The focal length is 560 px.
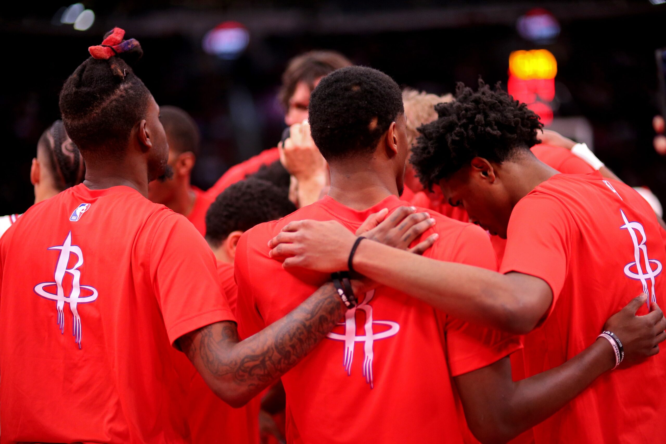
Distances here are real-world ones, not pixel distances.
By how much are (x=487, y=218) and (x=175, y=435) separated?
141 cm

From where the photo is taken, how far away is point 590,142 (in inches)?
533

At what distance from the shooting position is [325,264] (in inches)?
65.1

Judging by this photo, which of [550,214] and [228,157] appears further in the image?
[228,157]

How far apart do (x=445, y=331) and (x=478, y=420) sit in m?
0.27

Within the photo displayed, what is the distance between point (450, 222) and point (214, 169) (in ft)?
39.5

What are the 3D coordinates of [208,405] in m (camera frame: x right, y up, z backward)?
(-0.51, -0.75, -2.30)

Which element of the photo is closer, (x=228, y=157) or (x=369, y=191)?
(x=369, y=191)

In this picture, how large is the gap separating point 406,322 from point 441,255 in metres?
0.23

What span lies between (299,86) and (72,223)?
9.75 feet

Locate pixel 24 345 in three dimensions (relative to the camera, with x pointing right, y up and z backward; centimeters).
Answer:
(-103, -41, -188)

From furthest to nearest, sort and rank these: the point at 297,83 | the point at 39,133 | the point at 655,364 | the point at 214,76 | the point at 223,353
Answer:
the point at 214,76 → the point at 39,133 → the point at 297,83 → the point at 655,364 → the point at 223,353

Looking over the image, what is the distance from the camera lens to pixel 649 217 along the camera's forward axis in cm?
212

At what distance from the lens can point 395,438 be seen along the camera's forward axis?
1.64 meters

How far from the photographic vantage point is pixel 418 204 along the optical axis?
3.07 meters

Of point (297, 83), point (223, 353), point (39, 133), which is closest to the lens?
point (223, 353)

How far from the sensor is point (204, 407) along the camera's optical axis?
7.53 feet

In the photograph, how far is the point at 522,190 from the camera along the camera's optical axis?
2.12 meters

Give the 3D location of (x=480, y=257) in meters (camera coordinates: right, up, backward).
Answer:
(0.45, -0.11, -1.68)

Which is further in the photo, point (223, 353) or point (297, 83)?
point (297, 83)

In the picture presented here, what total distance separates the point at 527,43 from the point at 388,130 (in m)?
12.1

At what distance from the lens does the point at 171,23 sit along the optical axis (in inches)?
431

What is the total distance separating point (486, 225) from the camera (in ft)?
7.52
